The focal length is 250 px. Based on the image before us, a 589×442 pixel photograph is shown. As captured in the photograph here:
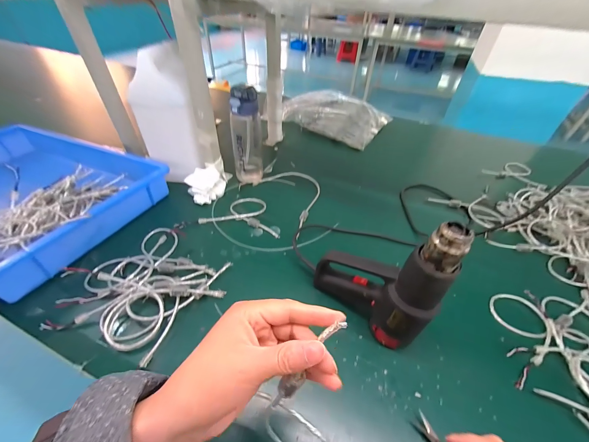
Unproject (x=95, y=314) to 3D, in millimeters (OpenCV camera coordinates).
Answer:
(-312, 147, 392)

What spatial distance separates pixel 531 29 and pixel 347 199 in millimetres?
1421

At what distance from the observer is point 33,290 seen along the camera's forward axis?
40.9 centimetres

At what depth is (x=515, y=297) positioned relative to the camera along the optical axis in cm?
45.5

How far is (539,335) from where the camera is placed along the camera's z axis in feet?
1.35

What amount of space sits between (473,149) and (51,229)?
2.11 m

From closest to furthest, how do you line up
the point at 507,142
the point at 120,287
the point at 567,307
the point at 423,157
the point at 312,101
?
the point at 120,287
the point at 567,307
the point at 423,157
the point at 312,101
the point at 507,142

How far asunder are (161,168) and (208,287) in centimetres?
31.3

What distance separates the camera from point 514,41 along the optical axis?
1245 millimetres

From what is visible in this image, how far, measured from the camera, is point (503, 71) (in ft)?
4.37

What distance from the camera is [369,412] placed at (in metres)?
0.33

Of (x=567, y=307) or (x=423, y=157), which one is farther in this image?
(x=423, y=157)

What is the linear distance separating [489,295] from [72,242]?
76.4 cm

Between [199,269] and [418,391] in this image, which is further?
[199,269]

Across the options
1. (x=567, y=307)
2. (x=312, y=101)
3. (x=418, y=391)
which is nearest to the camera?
(x=418, y=391)

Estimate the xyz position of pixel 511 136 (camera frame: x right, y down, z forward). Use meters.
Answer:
(1.341, -0.523, 1.540)

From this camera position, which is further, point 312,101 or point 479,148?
point 479,148

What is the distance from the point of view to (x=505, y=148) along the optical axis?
1594 millimetres

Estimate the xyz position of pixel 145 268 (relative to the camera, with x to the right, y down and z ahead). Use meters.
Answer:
(-0.269, 0.087, 0.451)

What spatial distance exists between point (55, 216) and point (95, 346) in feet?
0.95

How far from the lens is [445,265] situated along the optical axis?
0.893ft

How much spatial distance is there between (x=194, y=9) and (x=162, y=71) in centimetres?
14.5

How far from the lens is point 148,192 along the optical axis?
21.94 inches
